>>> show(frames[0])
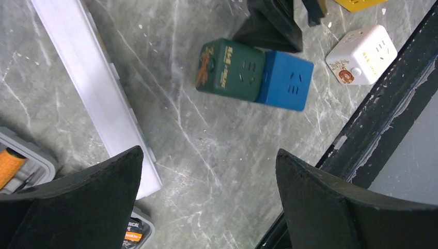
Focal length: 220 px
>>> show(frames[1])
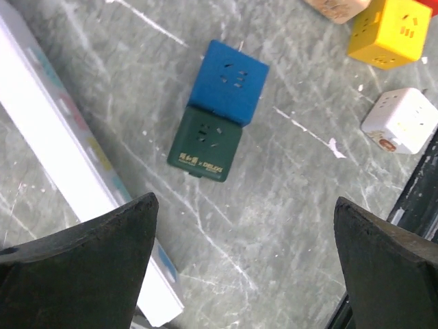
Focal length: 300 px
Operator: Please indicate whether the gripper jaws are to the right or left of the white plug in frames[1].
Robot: Left
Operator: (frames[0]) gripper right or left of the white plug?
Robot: Left
